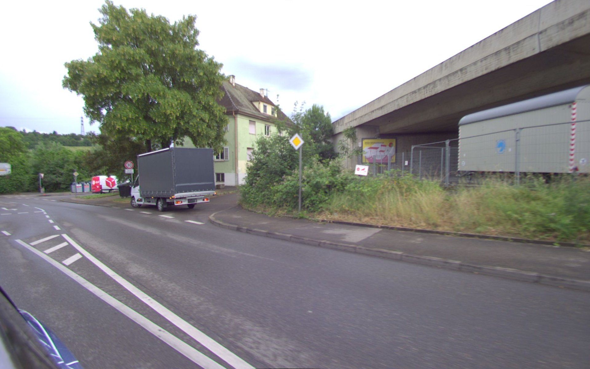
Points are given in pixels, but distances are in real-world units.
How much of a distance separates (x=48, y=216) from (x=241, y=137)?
1775cm

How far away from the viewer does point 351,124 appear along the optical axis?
118 ft

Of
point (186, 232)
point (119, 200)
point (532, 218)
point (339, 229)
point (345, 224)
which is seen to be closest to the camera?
point (532, 218)

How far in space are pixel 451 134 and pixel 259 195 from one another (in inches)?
1089

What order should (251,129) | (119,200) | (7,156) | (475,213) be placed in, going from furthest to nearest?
(7,156) > (251,129) > (119,200) > (475,213)

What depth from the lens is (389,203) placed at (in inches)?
348

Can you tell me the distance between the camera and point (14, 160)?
48506mm

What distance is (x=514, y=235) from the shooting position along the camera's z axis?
6.18m

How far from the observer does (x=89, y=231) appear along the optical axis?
10.7 m

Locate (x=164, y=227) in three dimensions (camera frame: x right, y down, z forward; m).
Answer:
(-4.68, 1.59, 11.40)

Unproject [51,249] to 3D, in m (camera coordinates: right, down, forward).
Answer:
(-5.95, 1.60, 7.63)

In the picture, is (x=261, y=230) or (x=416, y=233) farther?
(x=261, y=230)

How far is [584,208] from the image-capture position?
18.7 ft

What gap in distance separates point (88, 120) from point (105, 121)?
2386 mm

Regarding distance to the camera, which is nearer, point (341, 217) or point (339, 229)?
point (339, 229)

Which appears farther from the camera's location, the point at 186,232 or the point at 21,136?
the point at 21,136

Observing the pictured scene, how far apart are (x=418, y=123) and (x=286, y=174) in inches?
727

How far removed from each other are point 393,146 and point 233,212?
2433cm

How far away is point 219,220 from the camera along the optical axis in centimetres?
1158

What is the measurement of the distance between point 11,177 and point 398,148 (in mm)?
56887

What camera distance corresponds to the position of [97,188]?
41.7 meters

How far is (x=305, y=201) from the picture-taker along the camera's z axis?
10675 mm

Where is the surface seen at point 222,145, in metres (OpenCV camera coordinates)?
(-6.90, -3.71, 31.24)
